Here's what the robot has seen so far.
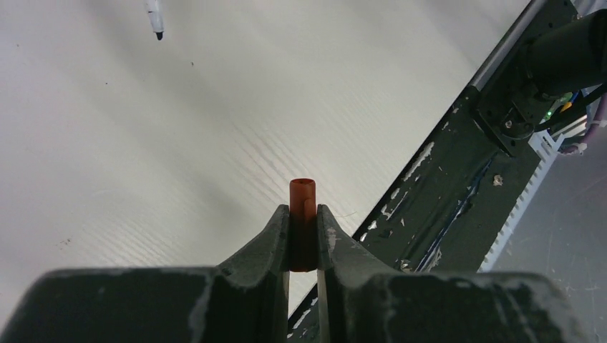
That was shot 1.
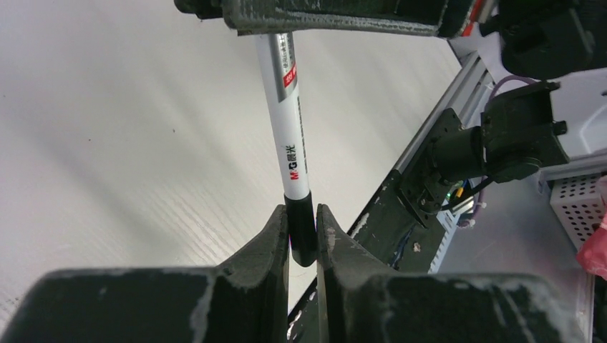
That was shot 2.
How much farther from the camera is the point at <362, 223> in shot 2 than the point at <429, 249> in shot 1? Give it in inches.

2.1 inches

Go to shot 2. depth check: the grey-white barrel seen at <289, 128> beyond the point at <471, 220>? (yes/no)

No

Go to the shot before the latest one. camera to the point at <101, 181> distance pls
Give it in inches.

Approx. 7.4 inches

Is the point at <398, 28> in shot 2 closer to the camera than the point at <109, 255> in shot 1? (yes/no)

Yes

